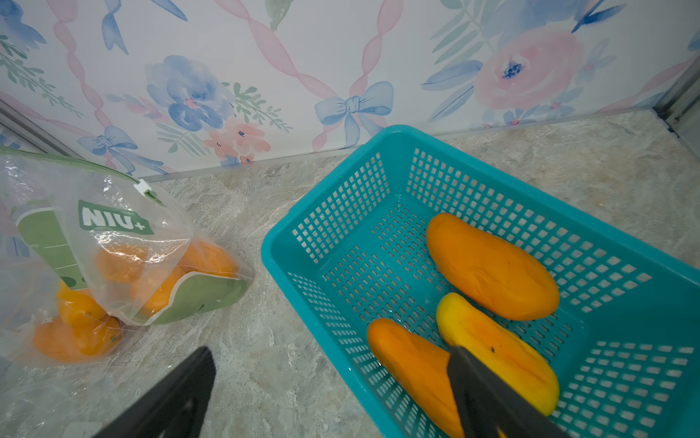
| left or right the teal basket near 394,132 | right |
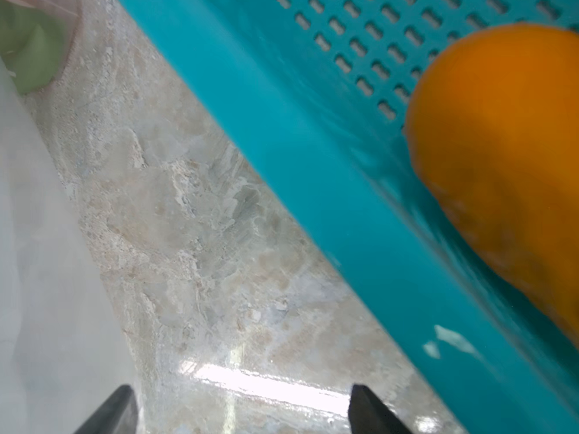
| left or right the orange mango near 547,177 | right |
